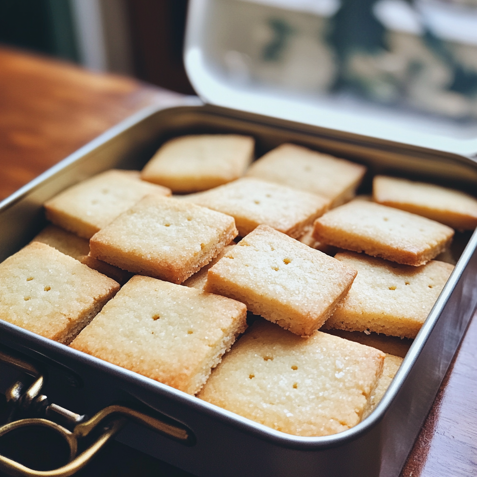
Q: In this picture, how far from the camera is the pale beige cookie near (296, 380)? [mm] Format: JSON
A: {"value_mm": 252}
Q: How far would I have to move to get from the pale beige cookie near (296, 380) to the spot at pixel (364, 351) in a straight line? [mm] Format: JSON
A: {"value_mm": 25}
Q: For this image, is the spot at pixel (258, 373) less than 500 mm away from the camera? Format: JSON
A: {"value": true}
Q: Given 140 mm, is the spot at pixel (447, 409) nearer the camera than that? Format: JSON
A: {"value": false}
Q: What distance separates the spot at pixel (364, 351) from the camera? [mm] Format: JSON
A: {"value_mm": 258}
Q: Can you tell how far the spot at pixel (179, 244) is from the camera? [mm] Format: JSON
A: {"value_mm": 289}
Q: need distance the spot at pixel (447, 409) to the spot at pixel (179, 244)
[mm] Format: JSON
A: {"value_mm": 114}
